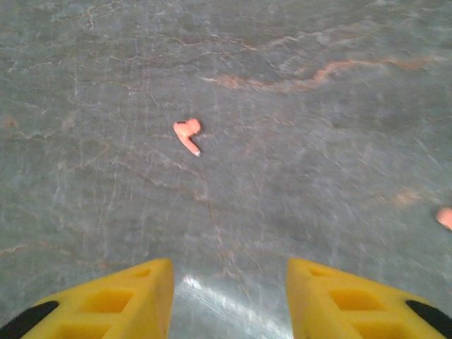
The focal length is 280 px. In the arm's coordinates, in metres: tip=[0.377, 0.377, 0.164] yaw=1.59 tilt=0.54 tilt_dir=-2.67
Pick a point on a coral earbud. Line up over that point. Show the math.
Coral earbud: at (187, 128)
Where the gripper would land: (272, 214)
Error right in the picture ≈ -0.071 m
Error up in the picture ≈ 0.072 m
Picture right, in the arm's axes = (cos(yaw), sin(yaw)) = (cos(1.59), sin(1.59)) = (-0.019, 1.000)
Picture up, in the arm's axes = (-sin(yaw), cos(yaw)) = (-1.000, -0.019)
Move = error right × picture right + error up × picture up = -0.071 × (-0.019, 1.000) + 0.072 × (-1.000, -0.019) = (-0.071, -0.072) m
Goal = tip + move = (0.377, 0.377) + (-0.071, -0.072) = (0.306, 0.305) m
Length of the move = √((-0.071)² + (-0.072)²) = 0.101 m
Lined up before moving (within 0.02 m)? 0.101 ≥ 0.02, so no
